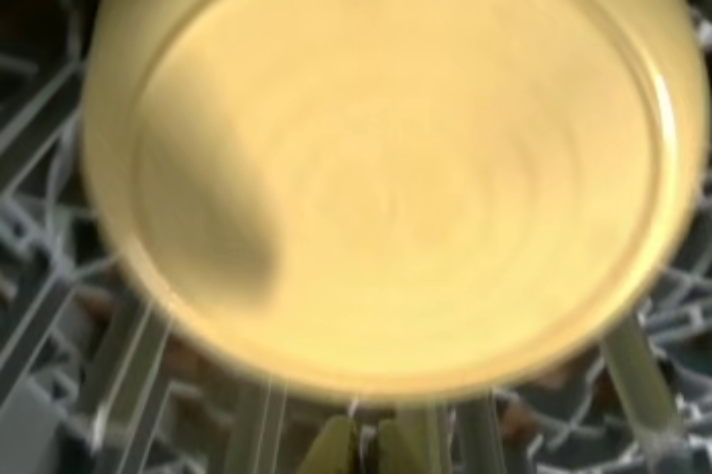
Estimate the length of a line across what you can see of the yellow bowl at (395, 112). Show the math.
Physical size ≈ 9.5 cm
Opposite edges: (84, 123), (706, 123)
Size in pixels = 706 - 84 = 622 px
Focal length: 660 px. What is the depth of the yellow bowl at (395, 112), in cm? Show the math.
Depth = focal length × physical size / size in pixels = 660 × 9.5 / 622 = 10.1 cm
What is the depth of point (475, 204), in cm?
10.2
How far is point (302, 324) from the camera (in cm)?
11.7
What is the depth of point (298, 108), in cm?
9.4
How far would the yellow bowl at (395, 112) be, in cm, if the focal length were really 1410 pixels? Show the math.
Depth = focal length × physical size / size in pixels = 1410 × 9.5 / 622 = 21.5 cm
